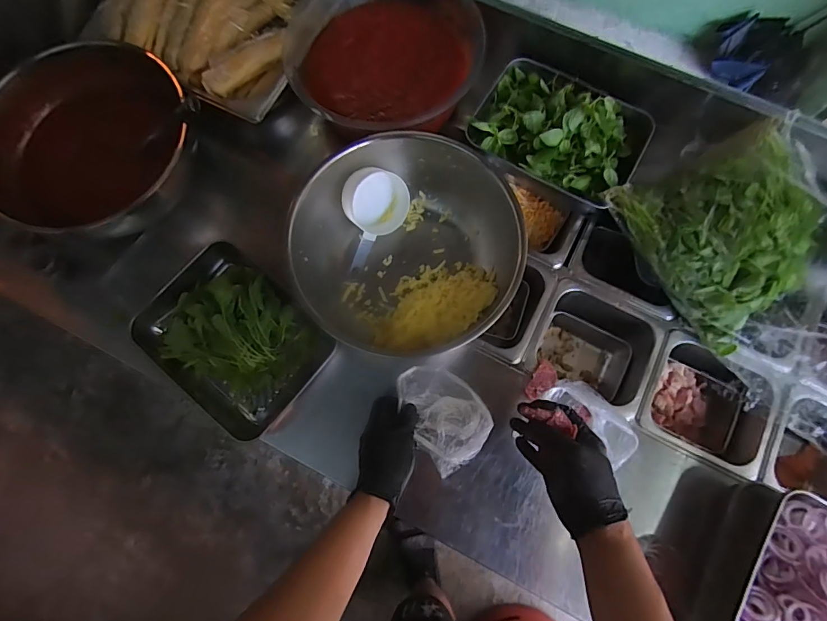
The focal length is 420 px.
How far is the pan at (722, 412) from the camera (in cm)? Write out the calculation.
Edge pixels: (649, 377), (771, 428)
True span ≈ 19.9 cm
Span in pixels = √((771 − 649)² + (428 − 377)²) = 132 px
Distance from the camera = focal length × true span ÷ span in pixels = 420 × 19.9 ÷ 132 = 63.3 cm
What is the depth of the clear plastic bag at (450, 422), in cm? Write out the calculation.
Edge pixels: (408, 369), (475, 456)
True span ≈ 15.3 cm
Span in pixels = √((475 − 408)² + (456 − 369)²) = 110 px
Distance from the camera = focal length × true span ÷ span in pixels = 420 × 15.3 ÷ 110 = 58.4 cm
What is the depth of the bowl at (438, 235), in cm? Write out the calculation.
Edge pixels: (287, 247), (527, 247)
True span ≈ 34.0 cm
Span in pixels = 527 − 287 = 240 px
Distance from the camera = focal length × true span ÷ span in pixels = 420 × 34.0 ÷ 240 = 59.5 cm
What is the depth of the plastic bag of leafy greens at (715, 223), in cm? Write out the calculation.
Edge pixels: (628, 184), (728, 355)
True span ≈ 28.1 cm
Span in pixels = √((728 − 628)² + (355 − 184)²) = 198 px
Distance from the camera = focal length × true span ÷ span in pixels = 420 × 28.1 ÷ 198 = 59.6 cm
